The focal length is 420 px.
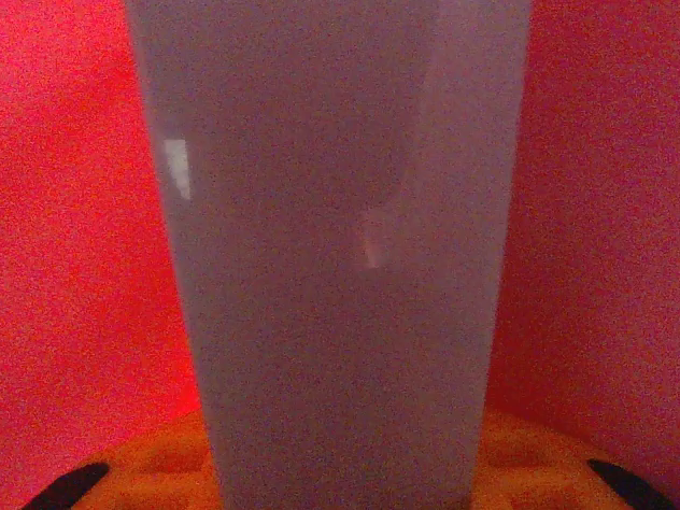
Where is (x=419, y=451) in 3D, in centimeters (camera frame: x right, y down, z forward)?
(1.0, 2.4, 5.0)

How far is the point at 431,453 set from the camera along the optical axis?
51 millimetres

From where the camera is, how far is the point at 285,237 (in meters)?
0.041

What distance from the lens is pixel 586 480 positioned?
0.057m

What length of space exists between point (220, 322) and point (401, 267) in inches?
0.78

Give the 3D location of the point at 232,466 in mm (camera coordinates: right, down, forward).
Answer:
(-13, 26, 51)

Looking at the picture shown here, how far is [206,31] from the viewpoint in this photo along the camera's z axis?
3.5 centimetres

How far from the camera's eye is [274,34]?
3.5 centimetres

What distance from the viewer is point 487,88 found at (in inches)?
1.51

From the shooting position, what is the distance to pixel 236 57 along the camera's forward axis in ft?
0.118

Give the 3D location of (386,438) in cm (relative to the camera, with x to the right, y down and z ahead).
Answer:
(0.6, 2.2, 4.9)

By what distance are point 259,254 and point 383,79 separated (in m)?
0.020

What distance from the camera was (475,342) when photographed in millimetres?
48

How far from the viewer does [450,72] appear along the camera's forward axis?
37 mm

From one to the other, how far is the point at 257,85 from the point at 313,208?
0.039 ft

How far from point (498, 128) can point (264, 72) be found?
22 millimetres

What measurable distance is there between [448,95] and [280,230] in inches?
0.78
